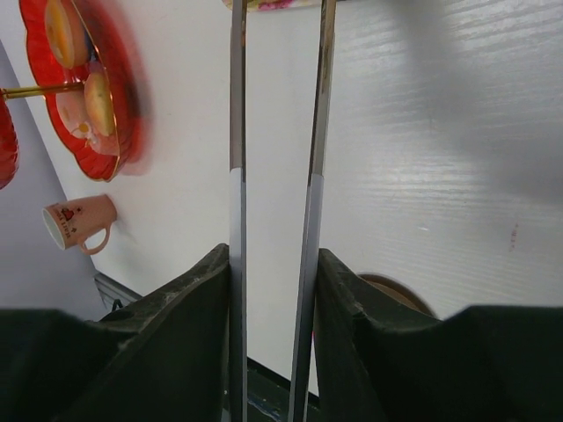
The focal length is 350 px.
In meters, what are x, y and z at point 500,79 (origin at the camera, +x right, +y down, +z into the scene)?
(0.100, -0.058, 0.154)

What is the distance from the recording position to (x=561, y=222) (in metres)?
0.158

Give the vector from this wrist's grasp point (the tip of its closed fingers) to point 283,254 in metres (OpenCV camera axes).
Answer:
(0.006, 0.022, 0.156)

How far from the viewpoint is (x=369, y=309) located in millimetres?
77

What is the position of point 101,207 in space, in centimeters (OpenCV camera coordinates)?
(-27.7, -0.1, 53.6)

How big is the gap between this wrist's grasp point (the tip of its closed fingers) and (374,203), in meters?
0.100

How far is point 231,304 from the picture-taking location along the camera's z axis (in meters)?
0.118

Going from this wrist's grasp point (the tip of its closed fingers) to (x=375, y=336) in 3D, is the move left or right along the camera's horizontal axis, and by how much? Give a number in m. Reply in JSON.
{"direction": "right", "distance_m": 0.017}

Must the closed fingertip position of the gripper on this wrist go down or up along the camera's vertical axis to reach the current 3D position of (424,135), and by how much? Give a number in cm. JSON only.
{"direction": "up", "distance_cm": 5.8}

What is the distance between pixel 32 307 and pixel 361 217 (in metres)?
0.789

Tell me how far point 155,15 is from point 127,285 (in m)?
0.520

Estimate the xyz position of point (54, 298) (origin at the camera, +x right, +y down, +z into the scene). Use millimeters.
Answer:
(-498, 199, 755)

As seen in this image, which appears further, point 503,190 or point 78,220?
point 78,220

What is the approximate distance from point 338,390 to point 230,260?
0.181 ft

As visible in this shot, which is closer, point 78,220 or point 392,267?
point 392,267

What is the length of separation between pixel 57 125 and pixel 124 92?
0.689 ft

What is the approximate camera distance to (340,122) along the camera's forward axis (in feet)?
0.713

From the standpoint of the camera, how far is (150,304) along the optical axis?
8.0cm

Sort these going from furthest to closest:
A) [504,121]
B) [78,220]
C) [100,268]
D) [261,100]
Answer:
1. [100,268]
2. [78,220]
3. [261,100]
4. [504,121]

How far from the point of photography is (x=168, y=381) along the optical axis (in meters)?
0.062

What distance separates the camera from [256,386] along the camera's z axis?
1.454ft

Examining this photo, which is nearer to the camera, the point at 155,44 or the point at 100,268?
the point at 155,44

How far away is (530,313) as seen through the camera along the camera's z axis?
0.034m

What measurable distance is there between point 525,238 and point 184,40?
0.283 m

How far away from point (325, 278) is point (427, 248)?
131 mm

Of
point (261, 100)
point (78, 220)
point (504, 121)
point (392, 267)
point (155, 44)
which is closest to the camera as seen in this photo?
point (504, 121)

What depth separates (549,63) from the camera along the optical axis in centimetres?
14.1
